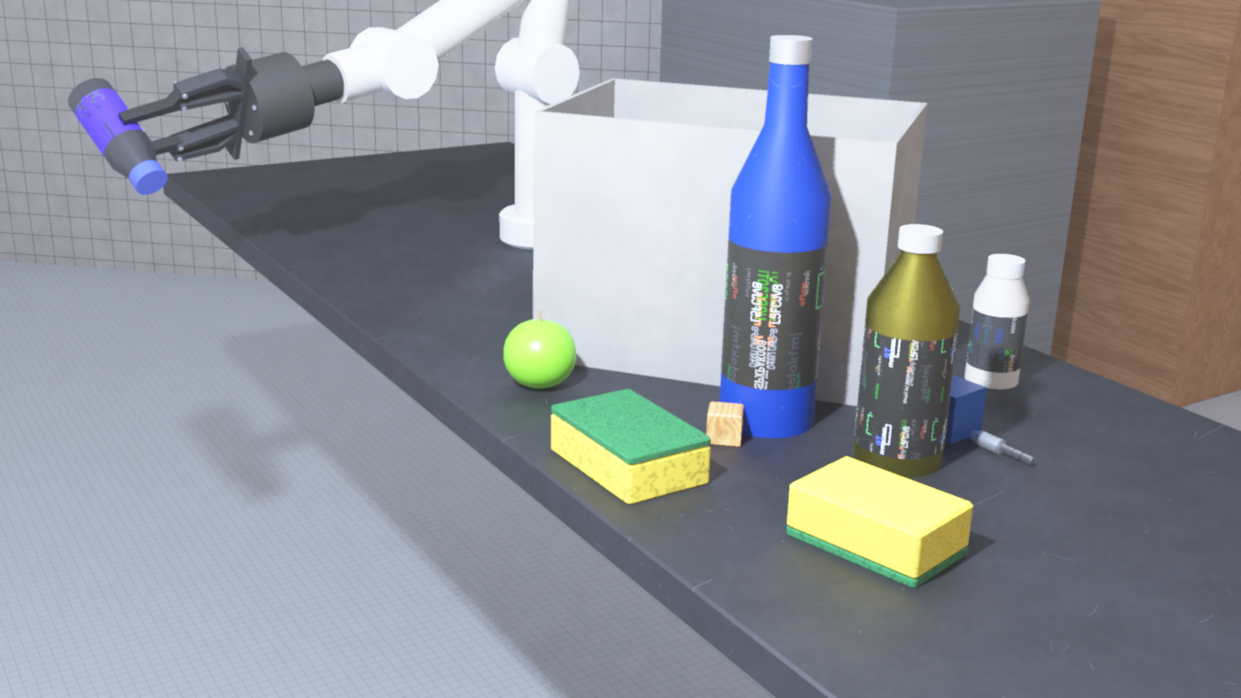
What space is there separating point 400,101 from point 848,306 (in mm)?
2549

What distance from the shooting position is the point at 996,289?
44.83 inches

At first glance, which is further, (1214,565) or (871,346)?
(871,346)

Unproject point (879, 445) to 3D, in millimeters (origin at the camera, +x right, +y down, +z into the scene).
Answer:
(189, 71, 988)

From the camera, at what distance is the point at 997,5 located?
251.2 centimetres

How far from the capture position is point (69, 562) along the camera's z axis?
2.219 m

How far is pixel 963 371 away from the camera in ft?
3.936

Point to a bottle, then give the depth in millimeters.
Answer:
[998, 324], 1142 millimeters

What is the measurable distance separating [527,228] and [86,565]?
1.144 meters

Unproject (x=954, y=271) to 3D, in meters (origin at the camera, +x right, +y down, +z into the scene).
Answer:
(0.659, -0.153, 2.670)

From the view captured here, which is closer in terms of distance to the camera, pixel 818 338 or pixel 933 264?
pixel 933 264

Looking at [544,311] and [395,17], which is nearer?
[544,311]

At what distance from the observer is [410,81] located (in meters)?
1.376

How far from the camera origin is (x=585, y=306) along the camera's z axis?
1.169 m

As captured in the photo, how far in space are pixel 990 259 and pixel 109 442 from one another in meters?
2.034

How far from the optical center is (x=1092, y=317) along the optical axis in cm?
309.0

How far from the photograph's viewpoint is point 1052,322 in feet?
9.451

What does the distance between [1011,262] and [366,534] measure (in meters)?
1.478

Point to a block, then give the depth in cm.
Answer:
(725, 423), 102.7 cm
